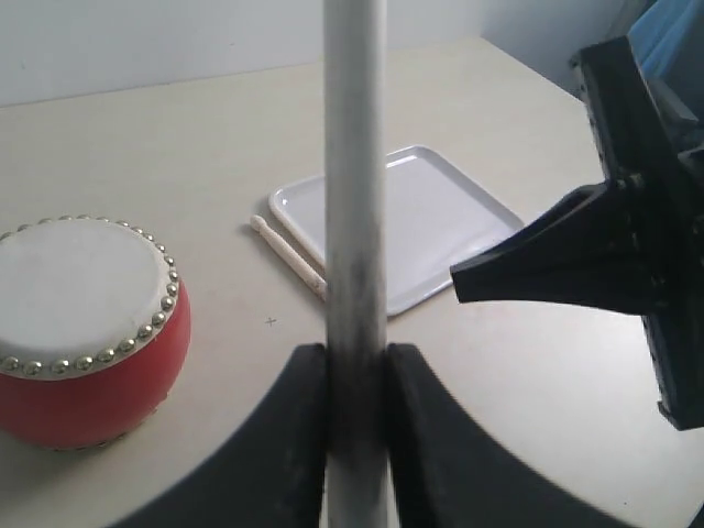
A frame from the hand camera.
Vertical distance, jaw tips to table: 273 millimetres
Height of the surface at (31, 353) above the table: 105 millimetres
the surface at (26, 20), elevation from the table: 94 millimetres
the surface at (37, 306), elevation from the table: 107 millimetres
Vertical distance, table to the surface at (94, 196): 0 millimetres
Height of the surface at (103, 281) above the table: 107 millimetres
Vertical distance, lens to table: 376 millimetres
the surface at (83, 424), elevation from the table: 52 millimetres
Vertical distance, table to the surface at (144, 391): 60 millimetres
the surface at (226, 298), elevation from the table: 0 millimetres
